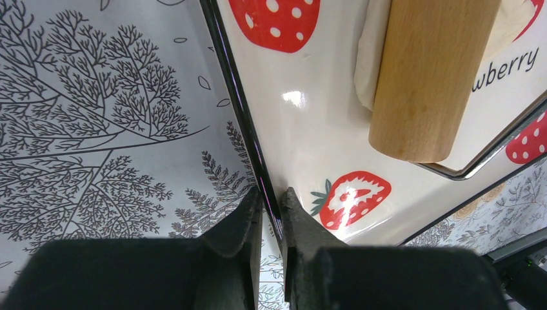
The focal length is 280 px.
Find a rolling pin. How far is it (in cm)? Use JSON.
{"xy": [439, 29], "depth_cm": 11.3}
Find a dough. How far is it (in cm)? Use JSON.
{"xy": [507, 27], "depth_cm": 16.1}
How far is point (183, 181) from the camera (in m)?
0.13
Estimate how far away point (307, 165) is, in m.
0.16
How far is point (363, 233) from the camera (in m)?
0.21
